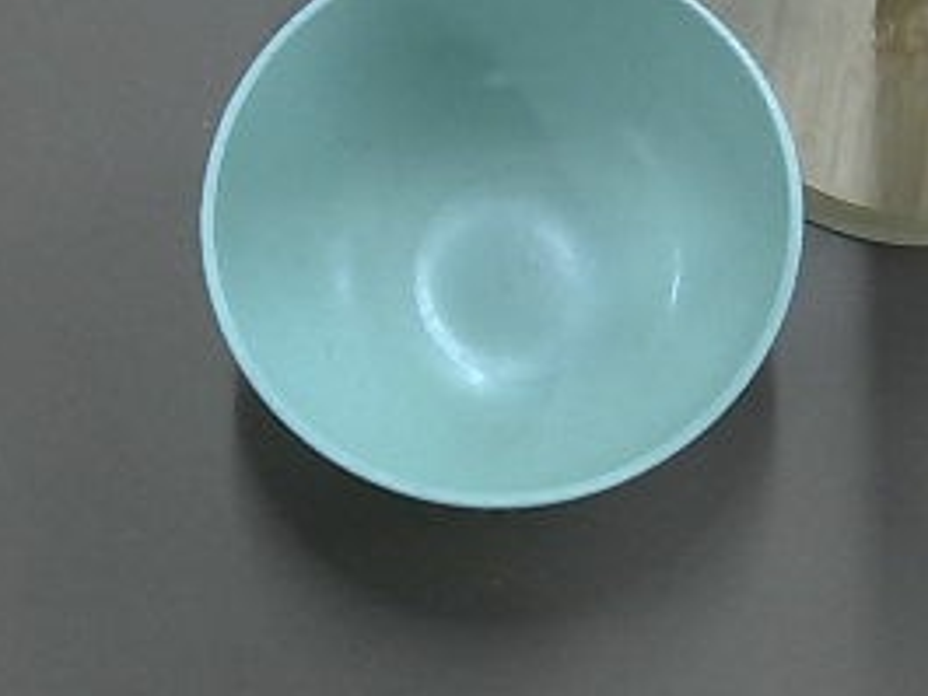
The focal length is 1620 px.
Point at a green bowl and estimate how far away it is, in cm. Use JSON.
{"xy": [499, 204], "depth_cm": 41.3}
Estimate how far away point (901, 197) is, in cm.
41.3
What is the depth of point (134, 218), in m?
0.420
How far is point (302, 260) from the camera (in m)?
0.387
